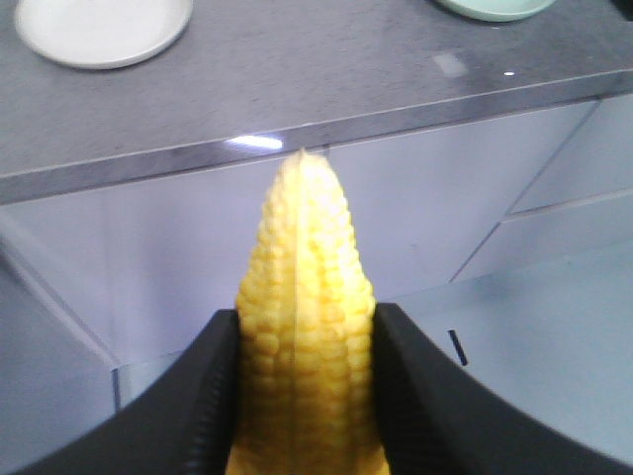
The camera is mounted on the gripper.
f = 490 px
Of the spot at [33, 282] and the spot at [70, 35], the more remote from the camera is the spot at [33, 282].
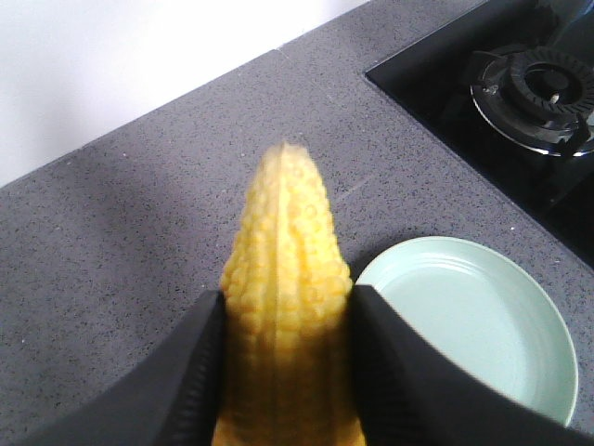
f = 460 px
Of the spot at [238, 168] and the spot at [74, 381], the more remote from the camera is the spot at [238, 168].
